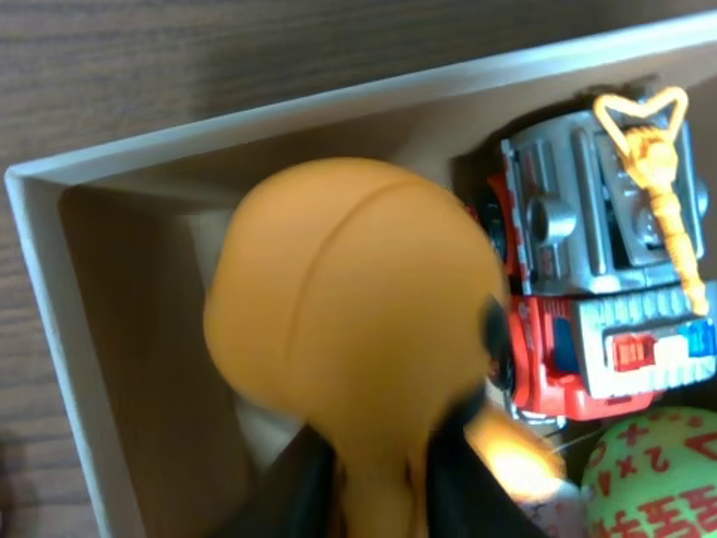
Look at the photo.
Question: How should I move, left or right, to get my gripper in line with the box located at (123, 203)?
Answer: left

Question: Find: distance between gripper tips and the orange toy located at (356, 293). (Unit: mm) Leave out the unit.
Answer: 33

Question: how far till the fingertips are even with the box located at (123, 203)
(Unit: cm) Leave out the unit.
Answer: 5.0

